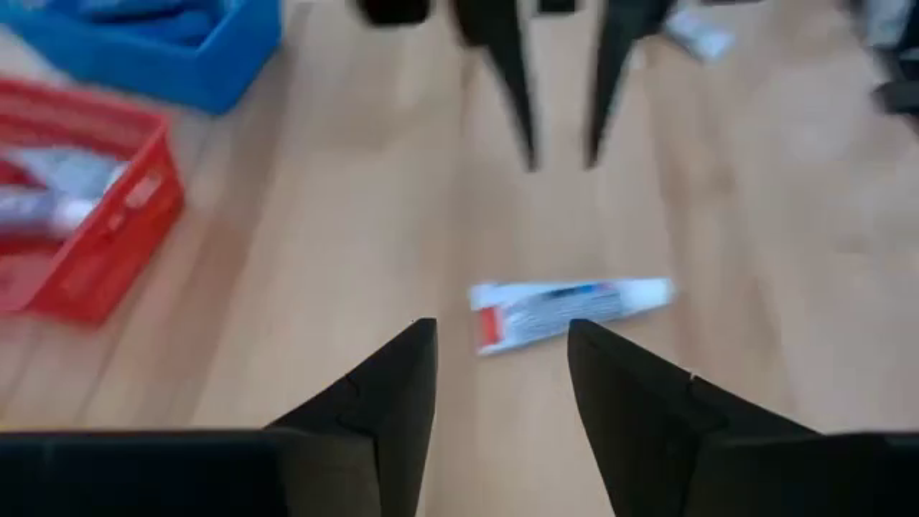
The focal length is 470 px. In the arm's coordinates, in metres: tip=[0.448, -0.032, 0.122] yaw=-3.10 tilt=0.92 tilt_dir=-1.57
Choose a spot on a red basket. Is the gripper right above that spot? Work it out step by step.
Red basket: at (65, 279)
Going straight down, the gripper lands at: (471, 451)
Error right in the image ≈ -0.177 m
Error up in the image ≈ 0.057 m
Image right, in the arm's axes = (cos(yaw), sin(yaw)) = (cos(-3.10), sin(-3.10)) = (-0.999, -0.042)
Image up, in the arm's axes = (-sin(yaw), cos(yaw)) = (0.042, -0.999)
Move = error right × image right + error up × image up = -0.177 × (-0.999, -0.042) + 0.057 × (0.042, -0.999) = (0.179, -0.050) m
New position = tip + move = (0.448, -0.032) + (0.179, -0.050) = (0.627, -0.082) m
Length of the move = √(0.179² + (-0.050)²) = 0.186 m
Lined up (within 0.02 m)? 0.186 ≥ 0.02, so no
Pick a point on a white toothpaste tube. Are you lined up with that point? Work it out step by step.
White toothpaste tube: at (524, 310)
Going straight down, the gripper lands at: (471, 451)
Error right in the image ≈ 0.027 m
Error up in the image ≈ 0.065 m
Image right, in the arm's axes = (cos(yaw), sin(yaw)) = (cos(-3.10), sin(-3.10)) = (-0.999, -0.042)
Image up, in the arm's axes = (-sin(yaw), cos(yaw)) = (0.042, -0.999)
Move = error right × image right + error up × image up = 0.027 × (-0.999, -0.042) + 0.065 × (0.042, -0.999) = (-0.024, -0.066) m
New position = tip + move = (0.448, -0.032) + (-0.024, -0.066) = (0.424, -0.098) m
Length of the move = √((-0.024)² + (-0.066)²) = 0.070 m
Lined up (within 0.02 m)? 0.070 ≥ 0.02, so no
